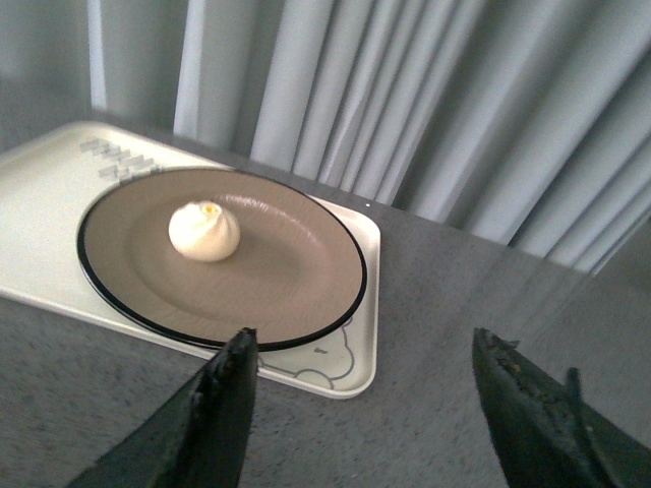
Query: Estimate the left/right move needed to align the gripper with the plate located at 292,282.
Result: Left by 3.8 cm.
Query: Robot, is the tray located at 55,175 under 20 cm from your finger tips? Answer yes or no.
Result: No.
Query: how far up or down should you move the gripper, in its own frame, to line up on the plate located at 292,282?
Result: Down by 13.6 cm.
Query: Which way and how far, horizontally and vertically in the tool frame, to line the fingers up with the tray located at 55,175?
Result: Left by 28.7 cm; down by 7.1 cm.
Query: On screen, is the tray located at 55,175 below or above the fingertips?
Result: Above.
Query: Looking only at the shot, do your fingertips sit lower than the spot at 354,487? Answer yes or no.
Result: No.
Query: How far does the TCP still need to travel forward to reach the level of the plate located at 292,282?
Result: 22.1 cm.
